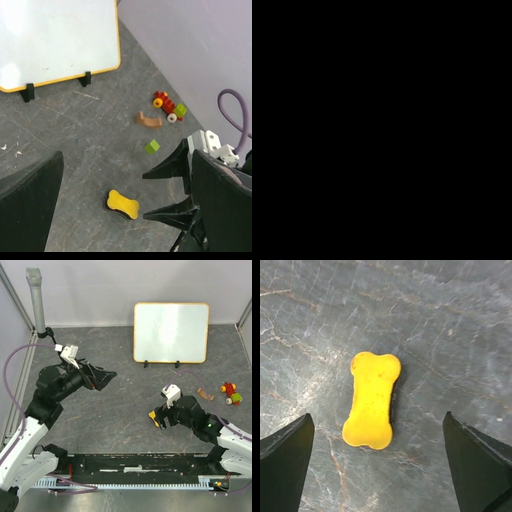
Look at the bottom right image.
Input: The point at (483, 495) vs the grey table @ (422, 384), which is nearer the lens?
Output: point at (483, 495)
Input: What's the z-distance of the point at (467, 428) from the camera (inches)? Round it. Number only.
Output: 5
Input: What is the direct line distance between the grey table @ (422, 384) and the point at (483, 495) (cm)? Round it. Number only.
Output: 13
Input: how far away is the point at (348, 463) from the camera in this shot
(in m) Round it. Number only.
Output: 0.21
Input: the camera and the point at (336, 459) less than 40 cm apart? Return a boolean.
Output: true
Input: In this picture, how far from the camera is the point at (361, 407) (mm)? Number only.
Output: 195
